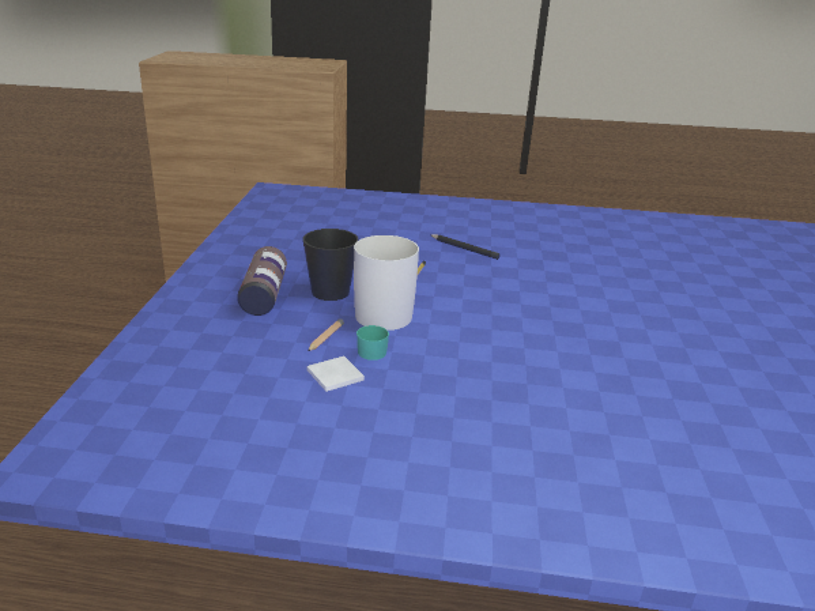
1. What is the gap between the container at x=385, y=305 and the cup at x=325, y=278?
1 inch
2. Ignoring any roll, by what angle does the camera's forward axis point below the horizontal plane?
28°
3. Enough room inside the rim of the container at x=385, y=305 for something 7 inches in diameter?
no
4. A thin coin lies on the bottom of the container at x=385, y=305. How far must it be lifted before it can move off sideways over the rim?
4 inches
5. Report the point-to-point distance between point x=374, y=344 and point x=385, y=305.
3 inches
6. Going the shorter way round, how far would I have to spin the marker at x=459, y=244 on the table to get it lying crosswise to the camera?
36°
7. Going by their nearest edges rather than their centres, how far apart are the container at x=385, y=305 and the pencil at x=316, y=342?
1 inch
